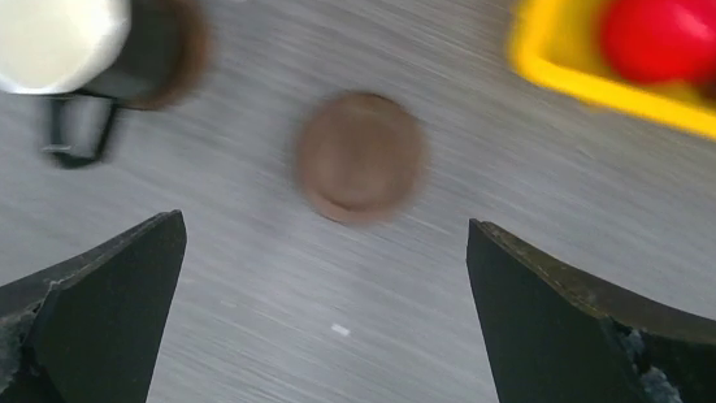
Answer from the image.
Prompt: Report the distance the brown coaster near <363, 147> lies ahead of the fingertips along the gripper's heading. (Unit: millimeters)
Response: 151

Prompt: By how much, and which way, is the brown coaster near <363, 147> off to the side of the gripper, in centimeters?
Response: right 2.3

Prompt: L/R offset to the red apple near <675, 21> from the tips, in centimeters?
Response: right 18.8

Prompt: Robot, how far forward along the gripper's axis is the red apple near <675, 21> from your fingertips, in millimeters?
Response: 155

